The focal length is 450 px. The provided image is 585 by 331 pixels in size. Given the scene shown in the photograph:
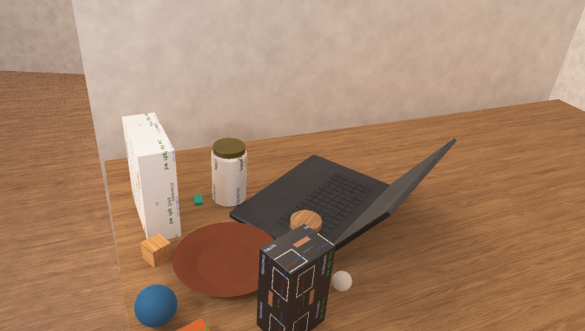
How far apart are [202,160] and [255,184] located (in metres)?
0.175

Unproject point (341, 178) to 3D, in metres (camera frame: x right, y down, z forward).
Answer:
(0.124, 0.032, 1.138)

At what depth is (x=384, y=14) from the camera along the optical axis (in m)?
1.312

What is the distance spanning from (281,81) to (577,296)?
34.25 inches

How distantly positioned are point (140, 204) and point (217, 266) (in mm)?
204

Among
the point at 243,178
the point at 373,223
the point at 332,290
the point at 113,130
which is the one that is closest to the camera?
the point at 373,223

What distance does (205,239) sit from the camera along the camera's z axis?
2.986ft

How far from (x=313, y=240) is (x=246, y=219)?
0.309 m

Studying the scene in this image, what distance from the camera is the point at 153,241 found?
0.855 meters

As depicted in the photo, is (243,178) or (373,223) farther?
(243,178)

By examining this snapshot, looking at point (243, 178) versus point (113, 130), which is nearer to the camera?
point (243, 178)

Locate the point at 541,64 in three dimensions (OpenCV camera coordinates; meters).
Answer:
(0.933, -0.377, 1.688)

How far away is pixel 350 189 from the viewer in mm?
1094

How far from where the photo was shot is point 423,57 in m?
1.448

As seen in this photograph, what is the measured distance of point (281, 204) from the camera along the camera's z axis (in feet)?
3.363

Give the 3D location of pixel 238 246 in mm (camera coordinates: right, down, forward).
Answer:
(-107, 163, 908)

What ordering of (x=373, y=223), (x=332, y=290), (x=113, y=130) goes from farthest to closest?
1. (x=113, y=130)
2. (x=332, y=290)
3. (x=373, y=223)

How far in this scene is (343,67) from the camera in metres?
1.348

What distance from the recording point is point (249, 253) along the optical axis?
2.932 feet

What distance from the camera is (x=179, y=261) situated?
0.845 metres

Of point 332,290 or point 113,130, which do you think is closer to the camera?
point 332,290

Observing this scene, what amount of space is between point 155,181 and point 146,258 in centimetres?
14.7

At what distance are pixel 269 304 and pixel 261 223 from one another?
280 millimetres
